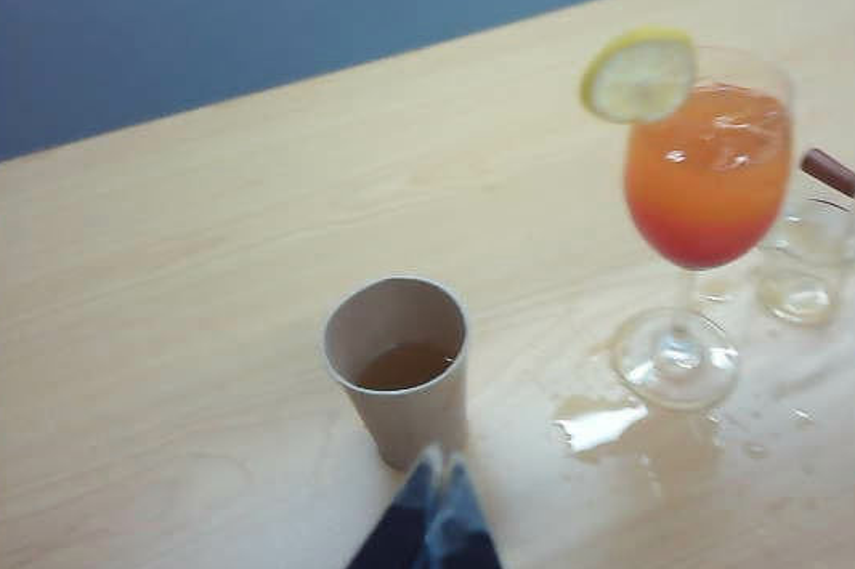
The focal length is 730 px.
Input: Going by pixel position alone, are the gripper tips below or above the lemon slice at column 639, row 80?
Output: below
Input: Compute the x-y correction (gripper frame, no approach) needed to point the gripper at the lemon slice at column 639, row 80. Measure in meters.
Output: right by 0.064 m / down by 0.028 m
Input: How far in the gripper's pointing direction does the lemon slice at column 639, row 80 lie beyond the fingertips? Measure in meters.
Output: roughly 0.240 m
